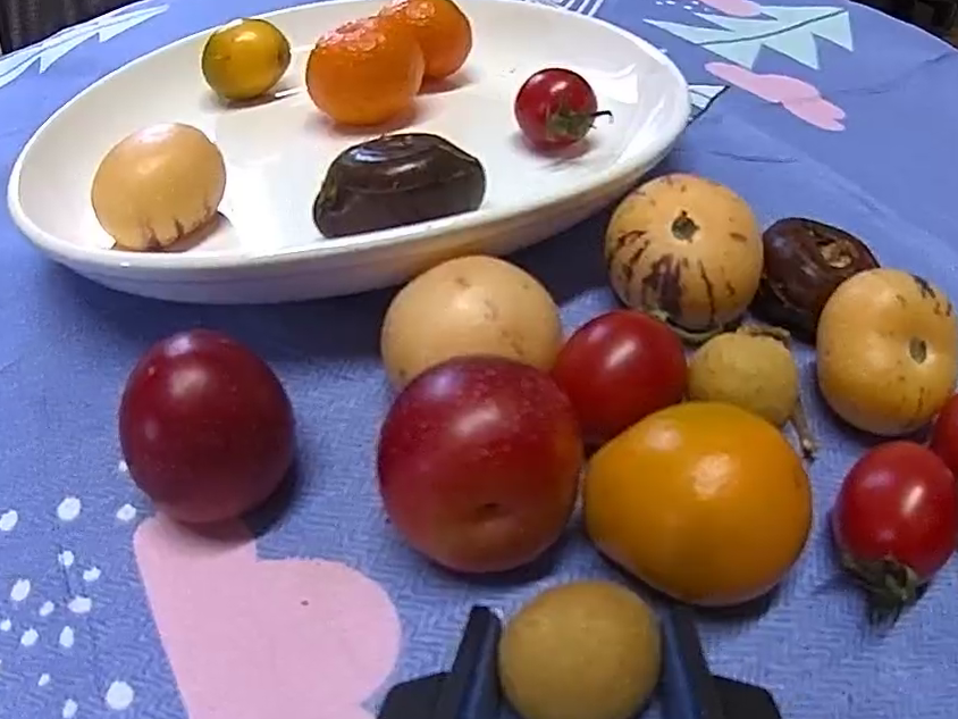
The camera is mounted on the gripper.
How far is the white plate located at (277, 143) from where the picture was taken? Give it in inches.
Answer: About 9.4 inches
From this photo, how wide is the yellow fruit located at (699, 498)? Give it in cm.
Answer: About 4.0 centimetres
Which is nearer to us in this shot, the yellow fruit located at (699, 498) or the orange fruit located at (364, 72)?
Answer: The yellow fruit
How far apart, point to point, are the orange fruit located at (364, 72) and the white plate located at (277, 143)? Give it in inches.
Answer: About 1.8 inches
